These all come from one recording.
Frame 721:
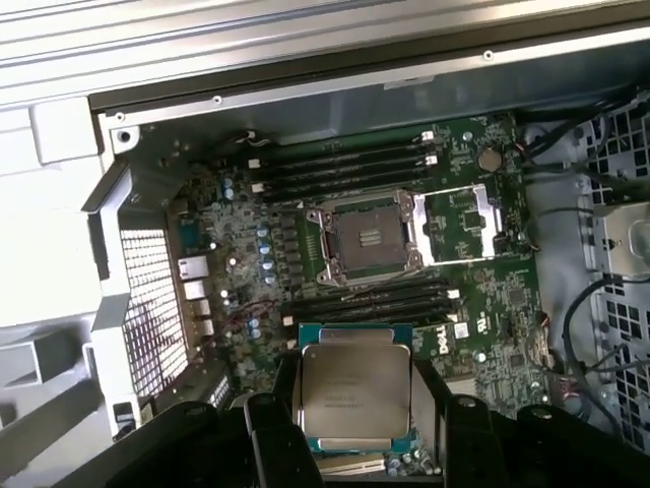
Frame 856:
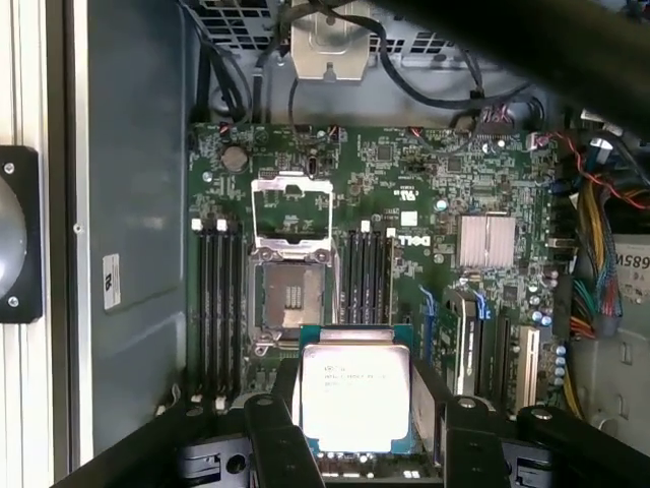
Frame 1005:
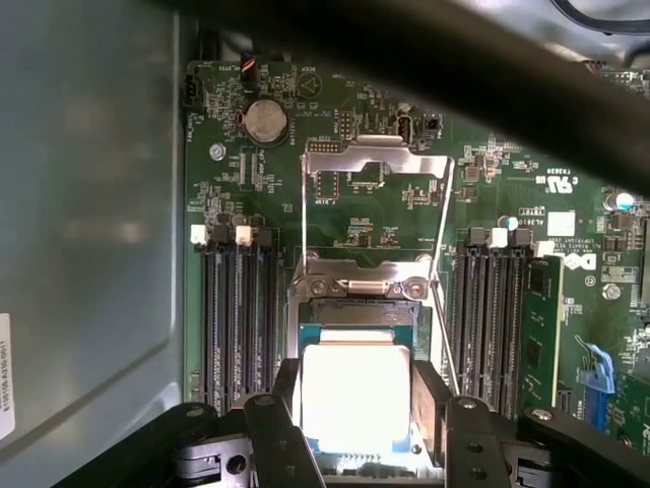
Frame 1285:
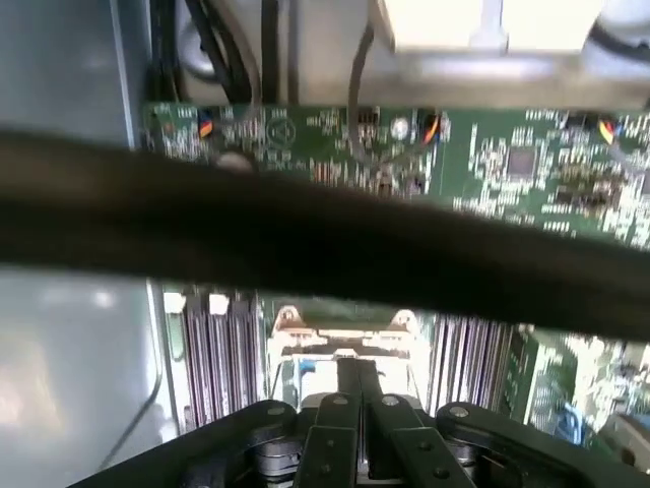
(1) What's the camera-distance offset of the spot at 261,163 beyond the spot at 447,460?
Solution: 9.4 cm.
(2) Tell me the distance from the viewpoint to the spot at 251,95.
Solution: 17.8 cm.
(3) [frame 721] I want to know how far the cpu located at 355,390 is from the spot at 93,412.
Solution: 33.1 cm.
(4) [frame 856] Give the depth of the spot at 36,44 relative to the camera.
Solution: 34.5 cm.
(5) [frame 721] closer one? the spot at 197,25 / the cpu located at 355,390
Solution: The cpu located at 355,390.
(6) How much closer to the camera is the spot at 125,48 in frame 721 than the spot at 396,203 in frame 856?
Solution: 13.6 cm.
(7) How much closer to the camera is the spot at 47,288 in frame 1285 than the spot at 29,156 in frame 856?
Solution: 22.4 cm.
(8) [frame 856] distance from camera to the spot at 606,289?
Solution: 26.4 cm.
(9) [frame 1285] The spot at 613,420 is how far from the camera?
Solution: 17.7 cm.
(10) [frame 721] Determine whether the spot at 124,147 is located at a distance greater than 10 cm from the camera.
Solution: Yep.
